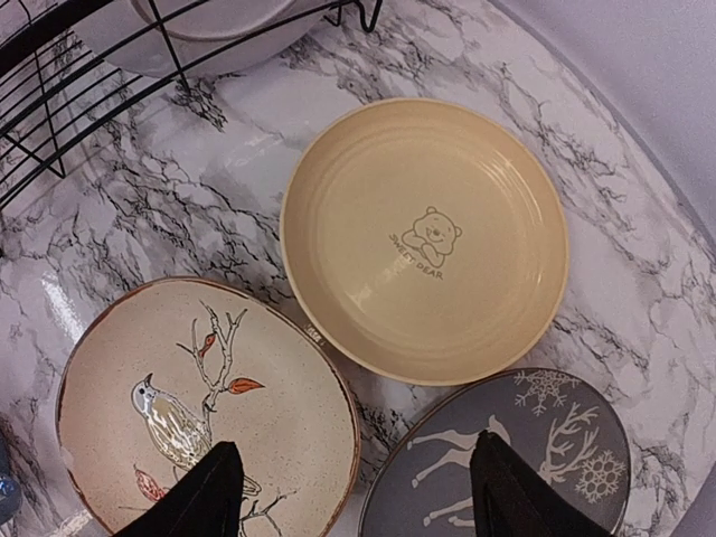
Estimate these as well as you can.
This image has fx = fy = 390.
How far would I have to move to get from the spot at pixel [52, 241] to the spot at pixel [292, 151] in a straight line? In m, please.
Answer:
Estimated: 0.208 metres.
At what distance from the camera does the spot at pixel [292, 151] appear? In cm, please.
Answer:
27.4 centimetres or so.
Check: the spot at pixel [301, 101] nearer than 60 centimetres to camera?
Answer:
Yep.
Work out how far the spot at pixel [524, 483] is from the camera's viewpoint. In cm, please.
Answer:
6.6 centimetres or so.
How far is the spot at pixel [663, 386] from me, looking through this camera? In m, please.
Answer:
That's 0.253 metres.
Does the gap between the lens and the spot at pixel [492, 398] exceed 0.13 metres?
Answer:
Yep.
